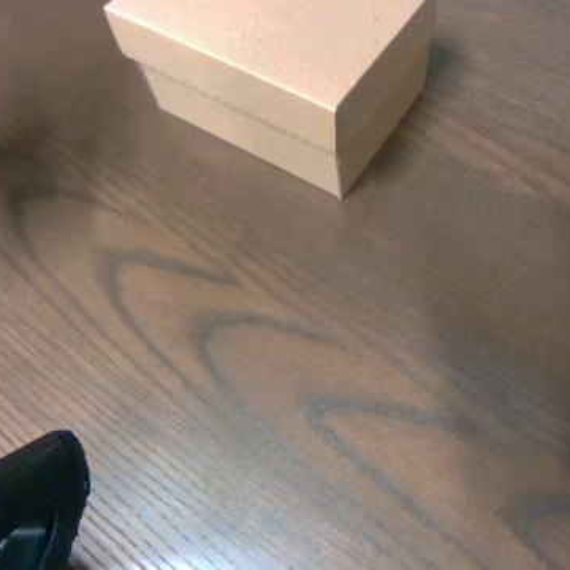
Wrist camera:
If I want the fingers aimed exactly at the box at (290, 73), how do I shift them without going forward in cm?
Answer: left by 2.8 centimetres; up by 5.7 centimetres
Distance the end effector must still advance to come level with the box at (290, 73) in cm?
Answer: 27.6 centimetres
